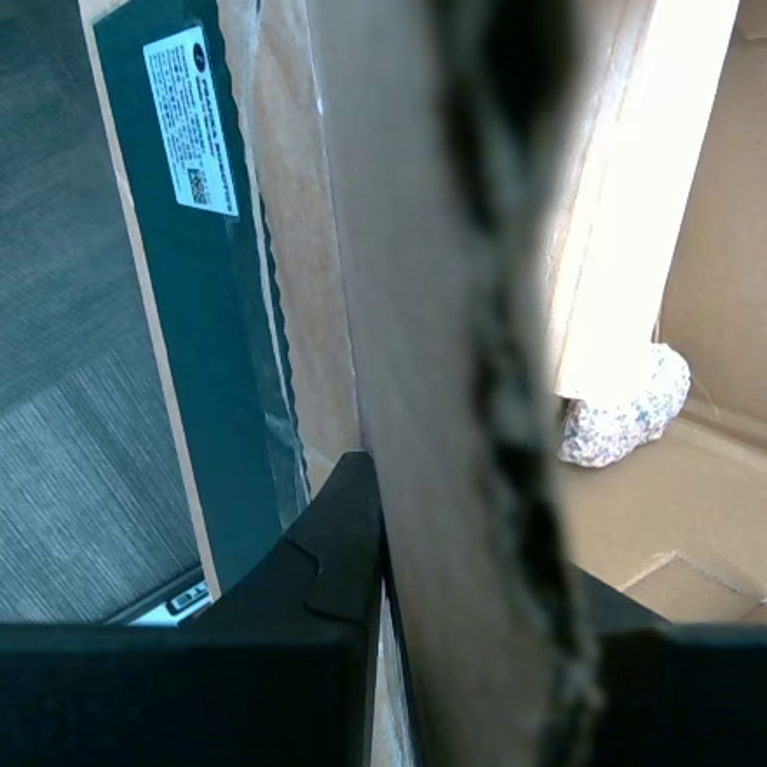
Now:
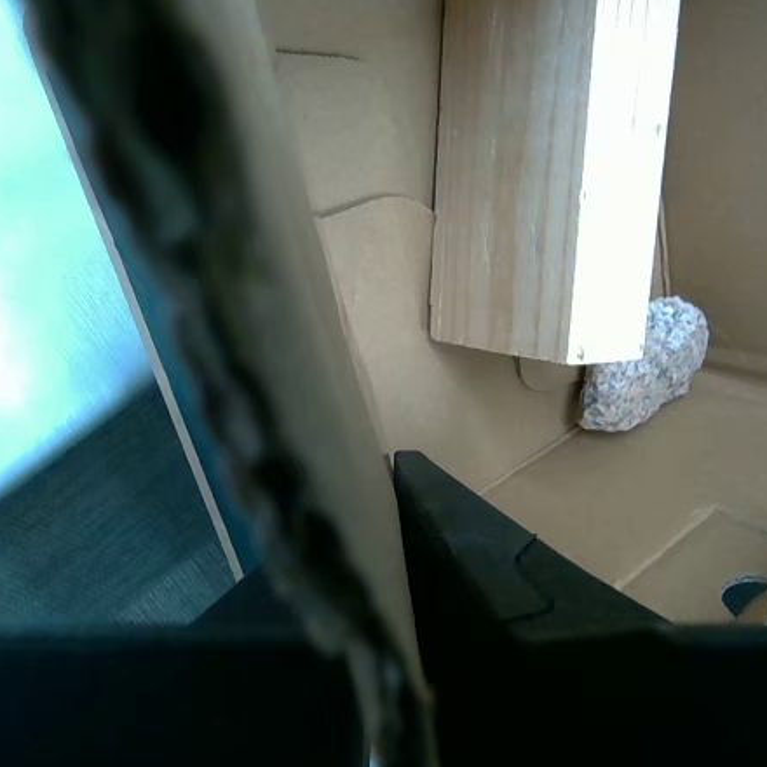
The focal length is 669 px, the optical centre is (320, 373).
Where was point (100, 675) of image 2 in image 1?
on the gripper
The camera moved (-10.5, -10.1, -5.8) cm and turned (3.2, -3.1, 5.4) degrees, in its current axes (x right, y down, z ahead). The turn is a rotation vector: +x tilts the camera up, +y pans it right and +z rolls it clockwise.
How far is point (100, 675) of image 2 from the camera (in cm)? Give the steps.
In image 1: it moves with the camera, so can't triangulate
Estimated depth: about 3.0 cm
